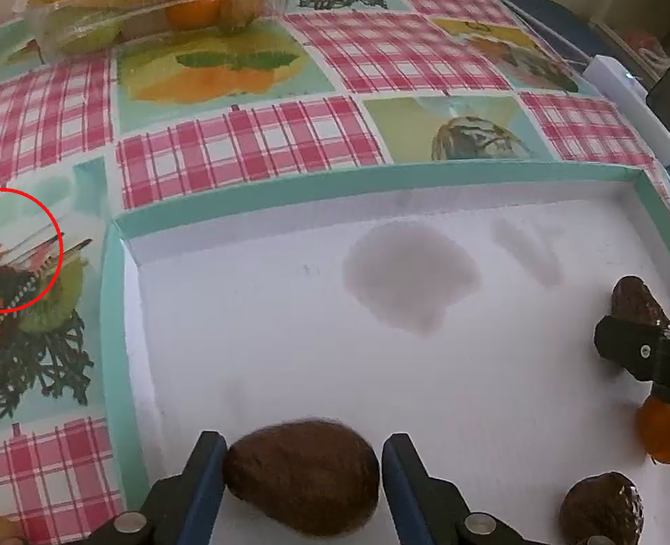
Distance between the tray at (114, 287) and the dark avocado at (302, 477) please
Straight line: 8.4 cm.
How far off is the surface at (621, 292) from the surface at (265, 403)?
17.6 cm
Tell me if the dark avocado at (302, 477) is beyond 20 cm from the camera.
no
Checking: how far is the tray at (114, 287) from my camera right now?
Depth: 12.4 cm.
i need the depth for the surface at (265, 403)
The surface at (265, 403) sits about 13.6 cm away.
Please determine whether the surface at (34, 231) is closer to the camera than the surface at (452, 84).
yes
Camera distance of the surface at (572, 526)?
Close to 11.6 cm.
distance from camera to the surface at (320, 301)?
The surface at (320, 301) sits about 15.8 cm away.
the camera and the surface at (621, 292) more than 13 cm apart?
yes
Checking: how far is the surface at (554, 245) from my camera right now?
Maybe 19.6 cm.
